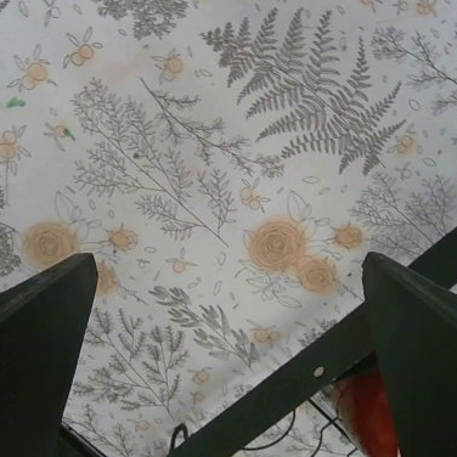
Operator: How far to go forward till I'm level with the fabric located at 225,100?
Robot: Approximately 19.2 cm.
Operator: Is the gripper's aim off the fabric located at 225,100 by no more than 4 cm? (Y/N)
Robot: N.
